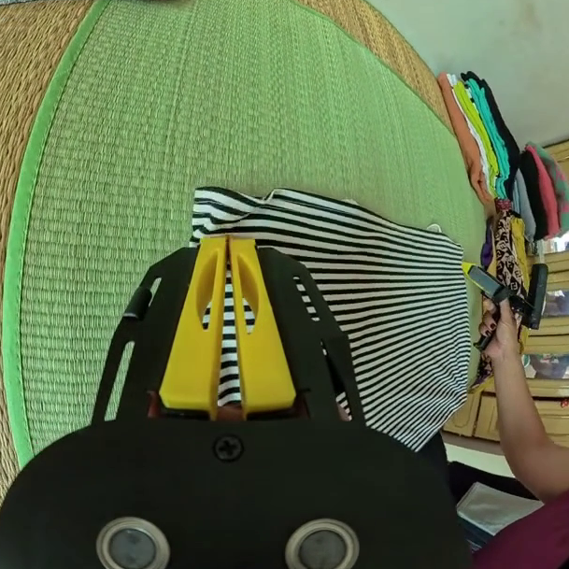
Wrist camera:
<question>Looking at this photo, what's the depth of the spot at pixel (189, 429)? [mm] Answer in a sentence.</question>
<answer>The photo places the spot at pixel (189, 429) at a depth of 52 millimeters.</answer>
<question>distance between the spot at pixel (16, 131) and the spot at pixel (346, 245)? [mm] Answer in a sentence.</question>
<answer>Measured in 3D, the distance from the spot at pixel (16, 131) to the spot at pixel (346, 245) is 351 millimeters.</answer>
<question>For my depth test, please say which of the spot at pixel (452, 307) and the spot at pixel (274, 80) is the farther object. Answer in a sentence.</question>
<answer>Of the spot at pixel (452, 307) and the spot at pixel (274, 80), the one with the larger depth is the spot at pixel (452, 307).</answer>
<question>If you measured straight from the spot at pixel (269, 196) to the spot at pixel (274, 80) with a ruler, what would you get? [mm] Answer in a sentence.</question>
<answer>The distance of the spot at pixel (269, 196) from the spot at pixel (274, 80) is about 174 millimeters.</answer>
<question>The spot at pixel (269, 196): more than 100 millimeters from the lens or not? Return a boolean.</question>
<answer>True</answer>
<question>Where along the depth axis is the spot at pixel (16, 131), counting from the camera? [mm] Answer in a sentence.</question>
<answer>The spot at pixel (16, 131) has a depth from the camera of 107 millimeters.</answer>
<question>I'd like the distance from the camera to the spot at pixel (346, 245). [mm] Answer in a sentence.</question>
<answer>The distance between the lens and the spot at pixel (346, 245) is 308 millimeters.</answer>
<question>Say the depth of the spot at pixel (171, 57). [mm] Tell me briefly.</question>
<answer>The spot at pixel (171, 57) sits 184 millimeters from the camera.</answer>
